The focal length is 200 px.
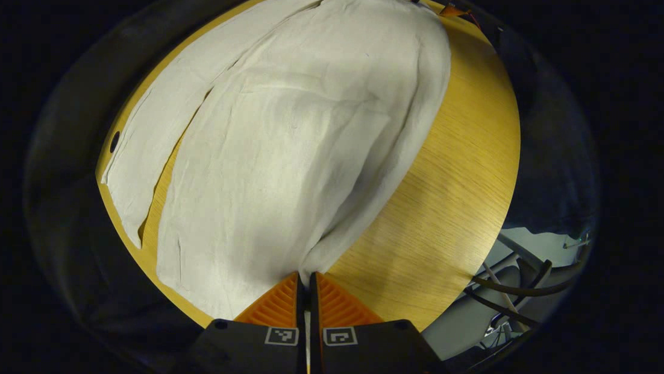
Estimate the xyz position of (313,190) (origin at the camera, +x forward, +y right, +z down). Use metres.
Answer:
(0.137, -0.013, 0.003)

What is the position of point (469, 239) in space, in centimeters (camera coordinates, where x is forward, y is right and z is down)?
(12.2, 11.4, 4.5)

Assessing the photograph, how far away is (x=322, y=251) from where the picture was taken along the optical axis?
13.2 cm

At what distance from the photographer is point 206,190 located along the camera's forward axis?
0.15m

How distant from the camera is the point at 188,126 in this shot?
0.16 meters

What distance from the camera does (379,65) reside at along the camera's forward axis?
0.458 feet

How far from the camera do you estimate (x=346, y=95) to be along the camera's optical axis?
140 millimetres

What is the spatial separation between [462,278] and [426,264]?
0.04 m

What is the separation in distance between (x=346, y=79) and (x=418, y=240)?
0.15 meters

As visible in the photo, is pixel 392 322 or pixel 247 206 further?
pixel 247 206

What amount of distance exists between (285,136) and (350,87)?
0.236 feet

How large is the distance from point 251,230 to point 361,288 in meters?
0.10

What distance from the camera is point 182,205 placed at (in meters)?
0.15

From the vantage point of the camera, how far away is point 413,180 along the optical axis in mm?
131

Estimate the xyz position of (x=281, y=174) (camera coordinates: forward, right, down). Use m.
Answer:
(0.140, -0.038, -0.011)

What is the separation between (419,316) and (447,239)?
82mm

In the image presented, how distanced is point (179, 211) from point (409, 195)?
0.685 feet

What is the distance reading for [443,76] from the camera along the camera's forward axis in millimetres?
131

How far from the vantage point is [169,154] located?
16.0 cm

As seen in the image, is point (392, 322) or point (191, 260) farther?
point (191, 260)

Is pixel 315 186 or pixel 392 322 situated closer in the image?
pixel 392 322
